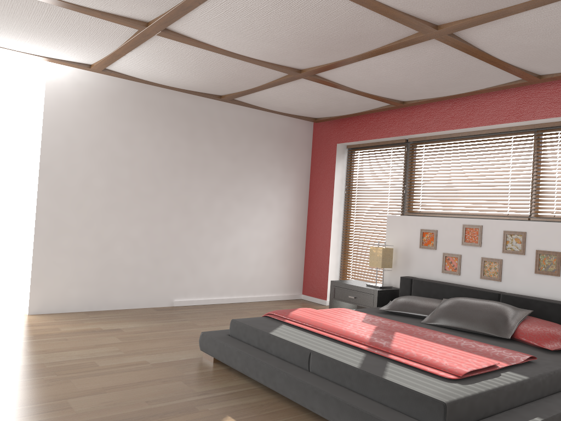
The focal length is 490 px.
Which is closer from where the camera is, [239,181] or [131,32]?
[131,32]

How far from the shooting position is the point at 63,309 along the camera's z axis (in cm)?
483

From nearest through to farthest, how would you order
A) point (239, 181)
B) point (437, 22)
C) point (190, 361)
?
point (437, 22) < point (190, 361) < point (239, 181)

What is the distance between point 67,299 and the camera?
4856 mm

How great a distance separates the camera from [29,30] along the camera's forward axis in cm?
353

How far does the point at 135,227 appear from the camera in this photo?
17.2 ft

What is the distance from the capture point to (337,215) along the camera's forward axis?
6.37 metres

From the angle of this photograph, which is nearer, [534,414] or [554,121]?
[534,414]

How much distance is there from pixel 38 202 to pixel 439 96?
4.00 m

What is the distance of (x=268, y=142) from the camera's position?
20.6ft

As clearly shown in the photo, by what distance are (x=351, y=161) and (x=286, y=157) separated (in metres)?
0.87

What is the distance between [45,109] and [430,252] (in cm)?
406

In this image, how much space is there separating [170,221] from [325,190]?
211cm

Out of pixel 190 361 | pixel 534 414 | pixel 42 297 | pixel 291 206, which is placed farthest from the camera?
pixel 291 206

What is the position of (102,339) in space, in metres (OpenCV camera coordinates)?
(-1.45, 1.05, 3.97)

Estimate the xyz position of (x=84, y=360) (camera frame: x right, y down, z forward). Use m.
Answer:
(-1.37, 1.05, 3.38)

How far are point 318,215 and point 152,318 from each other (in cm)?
265

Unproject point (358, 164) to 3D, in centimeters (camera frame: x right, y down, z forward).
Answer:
(101, -60, 633)

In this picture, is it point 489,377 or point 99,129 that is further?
point 99,129

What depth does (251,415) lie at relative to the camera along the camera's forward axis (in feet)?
8.66

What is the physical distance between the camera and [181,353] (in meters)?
3.71

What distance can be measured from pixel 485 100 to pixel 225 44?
262cm

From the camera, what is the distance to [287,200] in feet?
21.3
